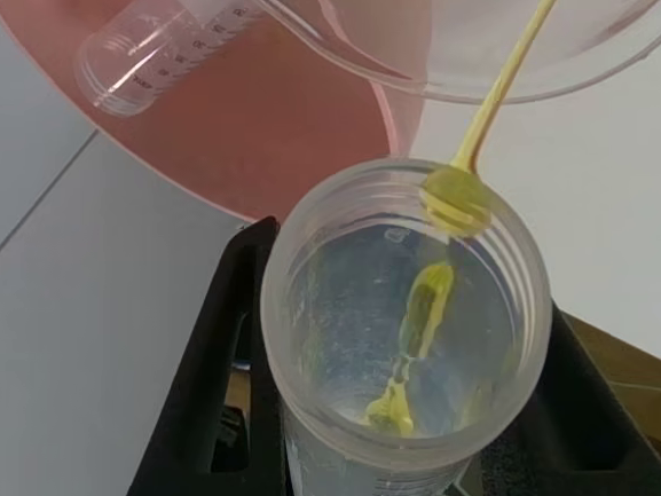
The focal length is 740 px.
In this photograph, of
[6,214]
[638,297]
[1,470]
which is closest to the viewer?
[638,297]

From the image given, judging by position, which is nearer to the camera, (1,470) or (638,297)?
(638,297)

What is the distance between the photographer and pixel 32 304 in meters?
0.439

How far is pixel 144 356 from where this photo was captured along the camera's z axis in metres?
0.609

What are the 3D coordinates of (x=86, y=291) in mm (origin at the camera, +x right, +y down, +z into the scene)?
(-163, 29, 490)

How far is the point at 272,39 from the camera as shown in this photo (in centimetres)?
27.8

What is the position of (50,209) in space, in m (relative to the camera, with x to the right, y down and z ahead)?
(-0.160, -0.022, 0.420)

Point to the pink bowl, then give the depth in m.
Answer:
[227,127], 0.280 m

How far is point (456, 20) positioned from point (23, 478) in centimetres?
43.0

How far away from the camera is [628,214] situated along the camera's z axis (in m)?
0.291

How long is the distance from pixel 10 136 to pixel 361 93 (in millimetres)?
203

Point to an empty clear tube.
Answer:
(174, 40)

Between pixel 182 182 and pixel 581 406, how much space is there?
0.709 ft

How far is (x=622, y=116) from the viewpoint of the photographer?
9.90 inches

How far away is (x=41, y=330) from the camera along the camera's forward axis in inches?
18.09

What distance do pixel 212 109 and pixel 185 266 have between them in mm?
344

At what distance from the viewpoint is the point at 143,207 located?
1.692 feet

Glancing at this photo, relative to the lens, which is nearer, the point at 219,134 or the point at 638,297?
the point at 219,134

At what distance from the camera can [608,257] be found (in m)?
0.320
